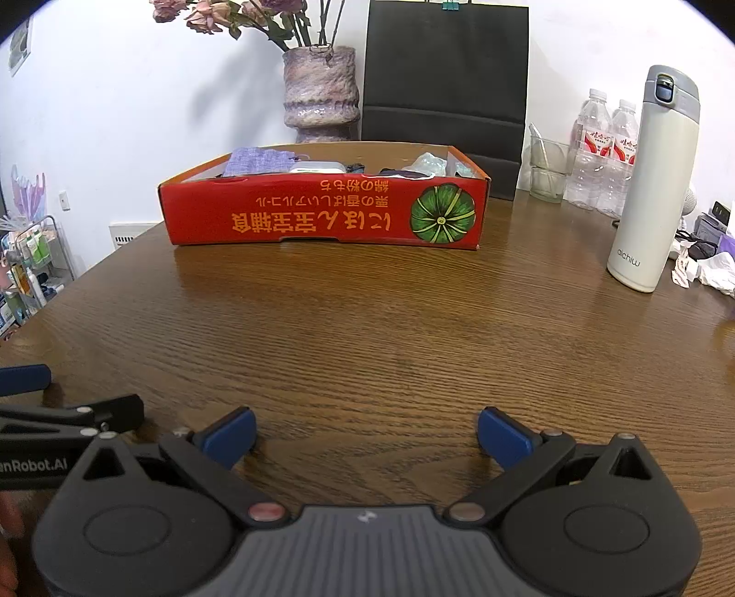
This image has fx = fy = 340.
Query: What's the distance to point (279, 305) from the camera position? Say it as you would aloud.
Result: twenty-three centimetres
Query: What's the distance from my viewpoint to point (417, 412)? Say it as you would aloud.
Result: sixteen centimetres
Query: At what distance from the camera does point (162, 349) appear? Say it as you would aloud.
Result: nineteen centimetres
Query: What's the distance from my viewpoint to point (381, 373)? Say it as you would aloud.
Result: eighteen centimetres
